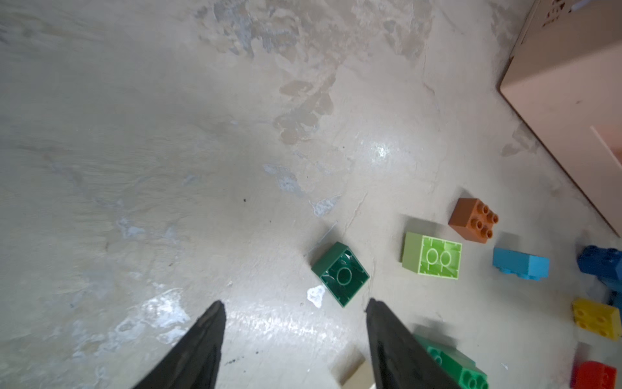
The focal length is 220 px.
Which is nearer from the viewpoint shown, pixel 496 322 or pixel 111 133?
pixel 111 133

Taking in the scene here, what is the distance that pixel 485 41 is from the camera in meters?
0.243

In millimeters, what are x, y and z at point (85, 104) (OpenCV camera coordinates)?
(-134, -49, 135)

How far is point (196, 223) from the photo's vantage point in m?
0.152

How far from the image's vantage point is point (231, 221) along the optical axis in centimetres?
15.9

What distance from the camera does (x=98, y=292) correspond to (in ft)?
0.444

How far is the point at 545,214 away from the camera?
0.878 feet

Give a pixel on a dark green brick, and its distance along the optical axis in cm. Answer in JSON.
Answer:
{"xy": [340, 274], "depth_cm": 17.1}

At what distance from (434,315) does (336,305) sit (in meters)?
0.108

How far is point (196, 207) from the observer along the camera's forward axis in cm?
15.3

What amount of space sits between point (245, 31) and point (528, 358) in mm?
435

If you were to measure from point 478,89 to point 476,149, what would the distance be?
62 mm

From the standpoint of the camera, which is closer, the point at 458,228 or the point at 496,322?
the point at 458,228

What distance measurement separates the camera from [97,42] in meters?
0.137

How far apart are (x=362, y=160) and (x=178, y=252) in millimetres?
159

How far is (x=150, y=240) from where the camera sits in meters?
0.144

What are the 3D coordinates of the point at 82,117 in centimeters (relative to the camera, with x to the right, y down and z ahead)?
(-13.5, -4.1, 13.5)

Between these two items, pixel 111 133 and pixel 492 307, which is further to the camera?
pixel 492 307
